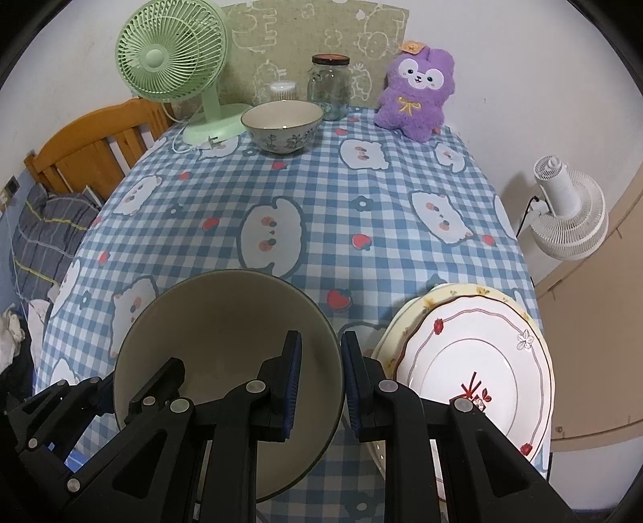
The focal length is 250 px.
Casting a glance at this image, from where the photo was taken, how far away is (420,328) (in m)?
0.17

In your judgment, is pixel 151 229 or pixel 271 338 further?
pixel 151 229

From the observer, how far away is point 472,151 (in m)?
0.52

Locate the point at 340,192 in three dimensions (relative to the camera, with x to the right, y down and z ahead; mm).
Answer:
(29, -112, 319)

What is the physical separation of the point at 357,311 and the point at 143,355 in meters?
0.19

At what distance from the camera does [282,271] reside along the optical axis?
0.26 m

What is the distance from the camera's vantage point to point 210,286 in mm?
141

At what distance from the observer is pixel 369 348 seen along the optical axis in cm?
21.6

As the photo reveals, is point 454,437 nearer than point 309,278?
Yes

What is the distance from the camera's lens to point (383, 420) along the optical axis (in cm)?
6.5

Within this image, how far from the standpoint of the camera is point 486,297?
0.19m

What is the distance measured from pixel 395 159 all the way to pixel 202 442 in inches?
16.53

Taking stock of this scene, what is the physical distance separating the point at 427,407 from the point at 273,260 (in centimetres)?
21.9

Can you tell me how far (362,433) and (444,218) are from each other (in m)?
0.31

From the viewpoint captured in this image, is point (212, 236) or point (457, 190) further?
point (457, 190)

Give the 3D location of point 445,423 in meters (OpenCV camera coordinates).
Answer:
(0.040, 0.047, 0.061)

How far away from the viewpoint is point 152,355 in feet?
0.40
